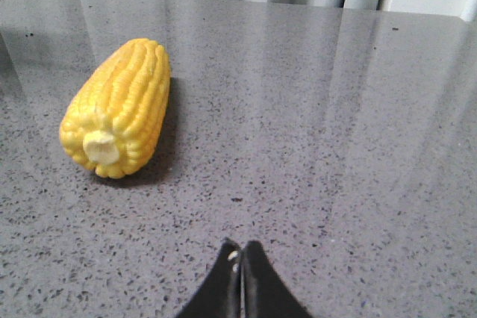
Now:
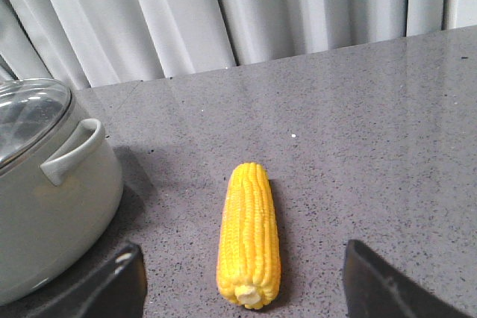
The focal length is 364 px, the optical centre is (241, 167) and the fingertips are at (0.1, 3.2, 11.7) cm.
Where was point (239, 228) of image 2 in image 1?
[113, 72]
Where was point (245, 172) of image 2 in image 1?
[142, 42]
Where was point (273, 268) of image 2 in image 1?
[147, 122]
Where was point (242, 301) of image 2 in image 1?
[93, 156]
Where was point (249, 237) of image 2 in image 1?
[124, 81]
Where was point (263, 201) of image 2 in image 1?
[156, 66]
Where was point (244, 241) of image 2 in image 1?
[114, 83]
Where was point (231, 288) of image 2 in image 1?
[77, 133]
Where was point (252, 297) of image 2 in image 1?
[108, 151]
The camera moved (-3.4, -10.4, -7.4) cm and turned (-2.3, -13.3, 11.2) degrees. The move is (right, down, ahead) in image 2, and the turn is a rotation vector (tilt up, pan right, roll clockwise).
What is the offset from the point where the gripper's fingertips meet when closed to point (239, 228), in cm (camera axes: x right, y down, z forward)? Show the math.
Same point in image 1: (113, 72)
Lens distortion: small
Without the rotation = (113, 72) rotated by (2.3, 13.3, -11.2) degrees = (185, 80)
Disparity in y = 80 - 228 = -148 px
Pixels from centre = 80 - 167 = -87 px
Depth = (focal length · move down - pixels from centre · move ahead) / disparity = (364 · (-10.4) - (-87) · (-7.4)) / (-148) = (-3785.6 - 643.8) / (-148) = -4429.4 / (-148) = 29.9 cm
Right of the camera = (x - centre x) · depth / focal length = (239 - 241) · 29.9 / 364 = -0.2 cm
Down from the camera = (y - centre y) · depth / focal length = (228 - 167) · 29.9 / 364 = 5.0 cm
From the fingertips = (right, down, depth) - fingertips = (-0.2, 5.0, 29.9) - (0.1, 3.2, 11.7) = (-0.3, 1.8, 18.2) cm
Would the fingertips close on that exact spot? no
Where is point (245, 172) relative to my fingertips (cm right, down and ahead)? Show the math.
Same point in image 1: (142, 42)
Lens distortion: small
Without the rotation = (142, 42) rotated by (2.3, 13.3, -11.2) degrees = (205, 44)
Disparity in y = 44 - 172 = -128 px
Pixels from centre = 44 - 167 = -123 px
Depth = (focal length · move down - pixels from centre · move ahead) / disparity = (364 · (-10.4) - (-123) · (-7.4)) / (-128) = (-3785.6 - 910.2) / (-128) = -4695.8 / (-128) = 36.7 cm
Right of the camera = (x - centre x) · depth / focal length = (245 - 241) · 36.7 / 364 = 0.4 cm
Down from the camera = (y - centre y) · depth / focal length = (172 - 167) · 36.7 / 364 = 0.5 cm
From the fingertips = (right, down, depth) - fingertips = (0.4, 0.5, 36.7) - (0.1, 3.2, 11.7) = (0.3, -2.7, 25.0) cm
Would the fingertips close on that exact spot? no
